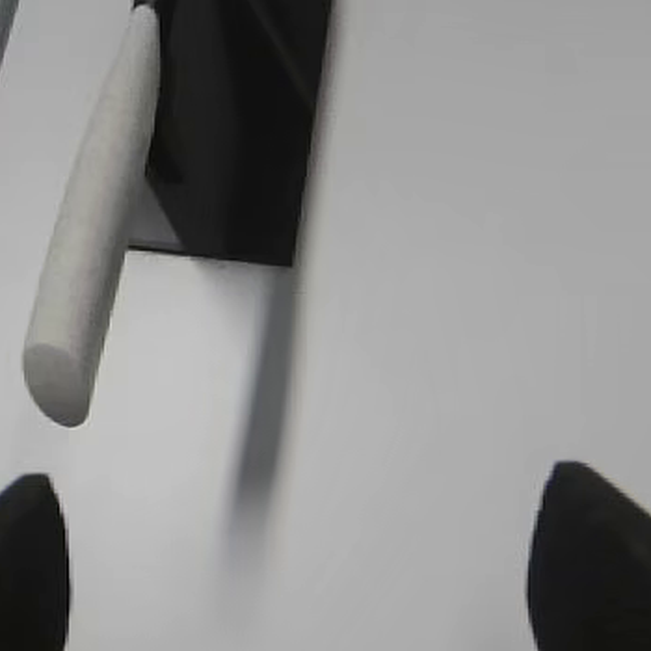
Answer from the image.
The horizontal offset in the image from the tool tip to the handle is 5.9 cm to the left.
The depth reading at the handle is 25.4 cm.
